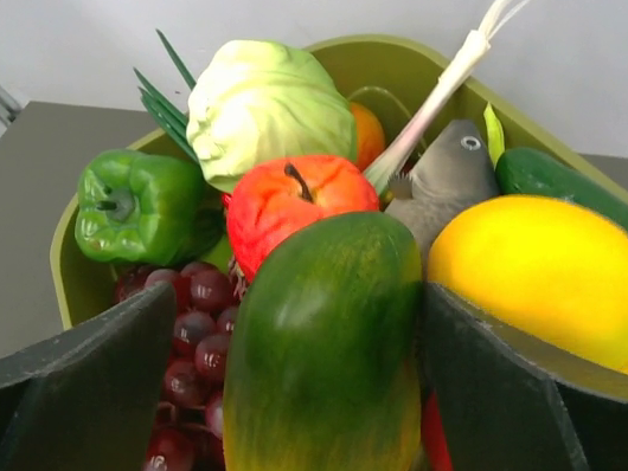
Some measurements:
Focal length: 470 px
1. Moving the cucumber horizontally to reach the round red fruit located at (287, 204): right or left?
1) left
2) right
1
2. Seen from the wrist camera, is moving the yellow lemon toward the round red fruit located at (287, 204) a move to the right or to the left?
1) right
2) left
2
3. Which side of the image would the green pepper move toward on its way to the orange-and-green fruit located at (327, 381), the left or the right?
1) right
2) left
1
4. In the wrist camera image, which vertical direction is the orange-and-green fruit located at (327, 381) from the pale cabbage? Select down or up.
1) up
2) down
2
5. Compared to the green pepper, which way vertically is the orange-and-green fruit located at (327, 381) in the image, down or up?
1) up
2) down
2
6. Locate the pale cabbage first; is the yellow lemon on its left or right side in the image?
1) right
2) left
1
7. Does the width of the green pepper exceed 20 centimetres?
1) No
2) Yes
1
8. Measured against the tub located at (85, 285), does the yellow lemon sit left or right in the frame?
1) right
2) left
1
